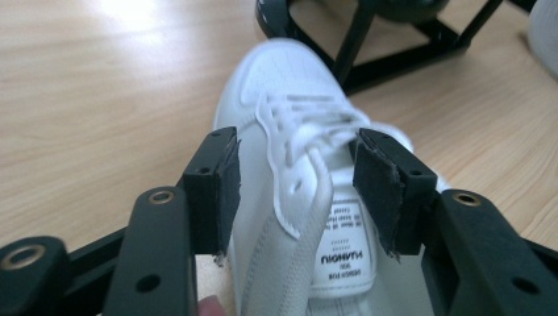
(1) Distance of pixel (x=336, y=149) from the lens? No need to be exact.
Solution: About 13 cm from the camera.
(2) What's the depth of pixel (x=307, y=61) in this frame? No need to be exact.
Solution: Depth: 22 cm.
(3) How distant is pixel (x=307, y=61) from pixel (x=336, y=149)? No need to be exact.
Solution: approx 11 cm
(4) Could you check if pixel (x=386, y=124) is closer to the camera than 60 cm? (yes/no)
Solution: yes
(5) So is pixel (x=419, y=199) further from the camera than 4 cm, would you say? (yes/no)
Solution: yes
